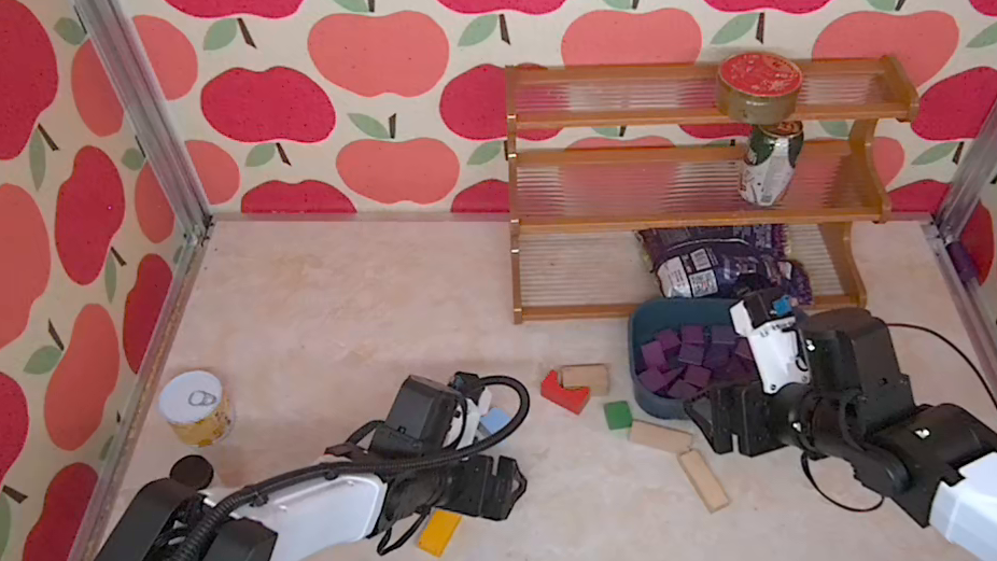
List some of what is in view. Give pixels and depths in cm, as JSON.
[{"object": "small green white bottle", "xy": [770, 154], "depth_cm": 95.9}, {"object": "orange wooden shelf rack", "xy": [630, 182], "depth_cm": 121.8}, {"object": "purple snack bag", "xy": [687, 261], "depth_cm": 108.5}, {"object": "tan short block", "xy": [598, 377], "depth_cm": 102.8}, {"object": "tan wooden long block", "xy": [714, 498], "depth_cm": 93.5}]
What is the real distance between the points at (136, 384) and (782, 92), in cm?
93.3
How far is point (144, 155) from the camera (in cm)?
113.5
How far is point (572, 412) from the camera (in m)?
1.016
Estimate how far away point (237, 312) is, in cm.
112.6
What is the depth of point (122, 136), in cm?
107.6
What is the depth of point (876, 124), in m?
1.039
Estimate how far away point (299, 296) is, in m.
1.144
